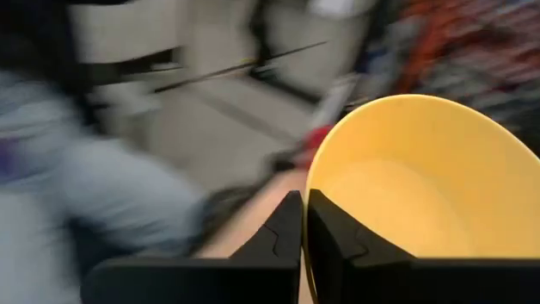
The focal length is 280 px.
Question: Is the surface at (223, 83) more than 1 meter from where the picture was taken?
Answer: yep

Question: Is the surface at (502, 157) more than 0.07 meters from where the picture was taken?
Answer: yep

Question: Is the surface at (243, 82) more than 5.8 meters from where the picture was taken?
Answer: nope

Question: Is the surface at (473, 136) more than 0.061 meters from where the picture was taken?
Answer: yep

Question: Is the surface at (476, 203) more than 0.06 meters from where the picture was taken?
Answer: yep

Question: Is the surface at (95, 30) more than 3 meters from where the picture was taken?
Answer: nope

